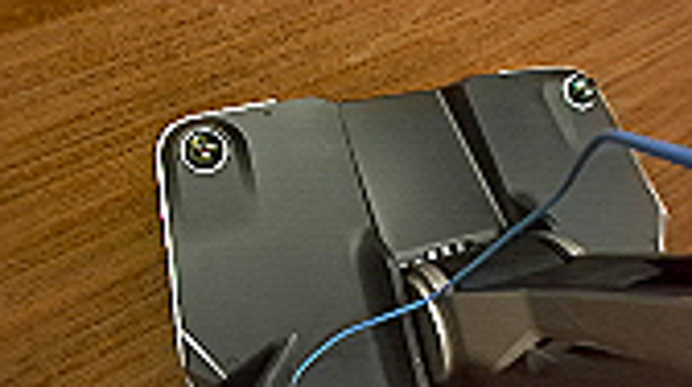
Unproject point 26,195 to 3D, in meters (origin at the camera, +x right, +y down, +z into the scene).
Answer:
(-0.550, 0.003, 0.643)

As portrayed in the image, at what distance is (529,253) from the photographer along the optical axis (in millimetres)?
373

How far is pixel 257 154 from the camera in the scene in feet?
1.482

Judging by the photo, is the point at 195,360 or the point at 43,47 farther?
the point at 43,47

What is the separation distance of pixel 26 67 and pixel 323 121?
2.013 feet

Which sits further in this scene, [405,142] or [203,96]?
[203,96]

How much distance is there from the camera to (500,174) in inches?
19.94

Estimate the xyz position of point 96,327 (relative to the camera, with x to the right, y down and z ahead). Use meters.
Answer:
(-0.415, 0.223, 0.622)

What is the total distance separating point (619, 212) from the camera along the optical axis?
0.526 m

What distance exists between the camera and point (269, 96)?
30.13 inches

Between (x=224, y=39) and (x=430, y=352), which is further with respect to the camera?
(x=224, y=39)

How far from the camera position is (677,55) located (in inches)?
40.65

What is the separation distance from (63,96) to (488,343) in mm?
802

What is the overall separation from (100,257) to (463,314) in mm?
614

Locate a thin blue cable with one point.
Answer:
(500, 240)

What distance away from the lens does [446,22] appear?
2.924 ft

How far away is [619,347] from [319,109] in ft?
1.254

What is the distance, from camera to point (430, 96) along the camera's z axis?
567mm
